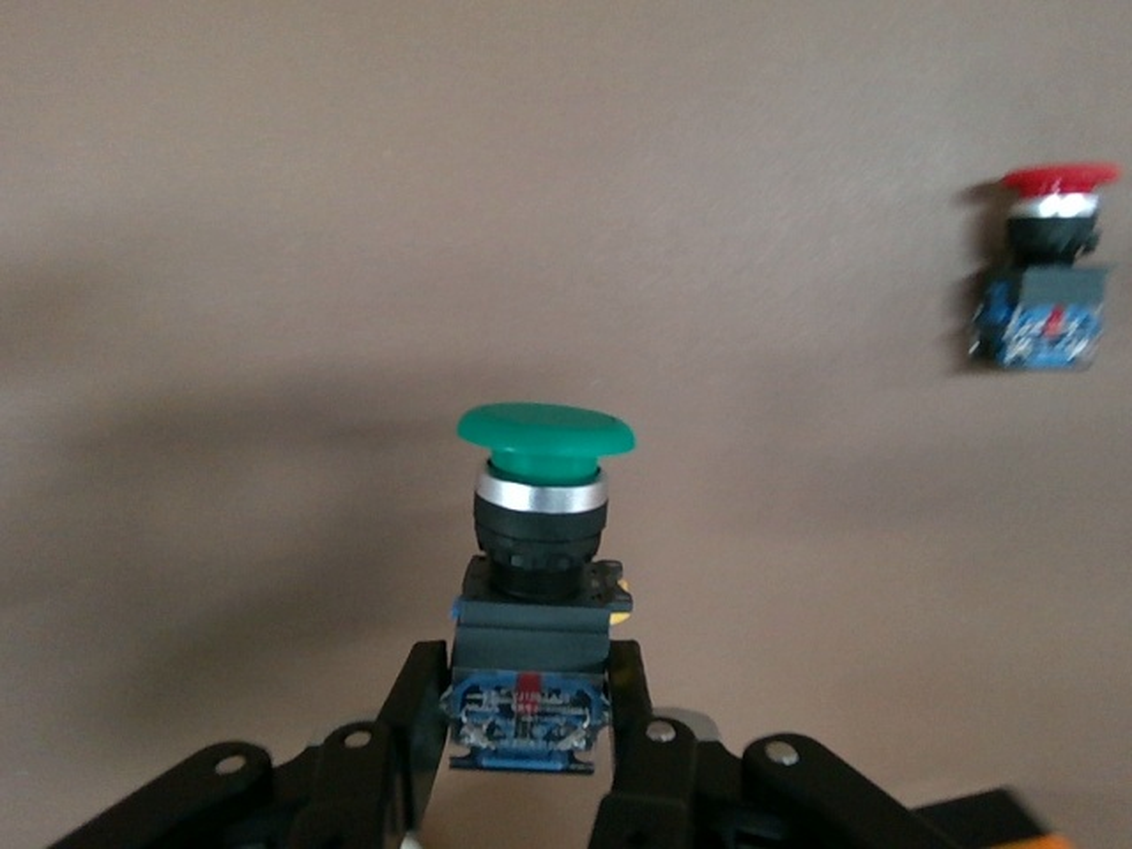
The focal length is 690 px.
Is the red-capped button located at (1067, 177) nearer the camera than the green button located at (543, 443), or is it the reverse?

green button

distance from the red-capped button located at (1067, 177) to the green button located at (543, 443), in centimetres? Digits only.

24.5

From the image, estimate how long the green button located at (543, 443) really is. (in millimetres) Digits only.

33

